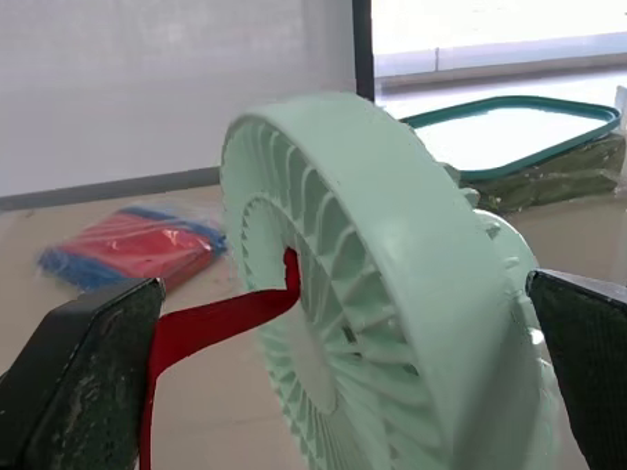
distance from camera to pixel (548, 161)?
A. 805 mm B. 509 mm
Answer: B. 509 mm
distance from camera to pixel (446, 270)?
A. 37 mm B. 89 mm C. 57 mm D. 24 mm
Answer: B. 89 mm
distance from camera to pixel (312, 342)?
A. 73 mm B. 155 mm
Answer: B. 155 mm
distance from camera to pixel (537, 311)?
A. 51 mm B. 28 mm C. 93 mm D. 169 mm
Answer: C. 93 mm
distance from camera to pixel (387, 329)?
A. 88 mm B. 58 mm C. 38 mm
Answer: A. 88 mm
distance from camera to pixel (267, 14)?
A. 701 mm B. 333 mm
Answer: A. 701 mm
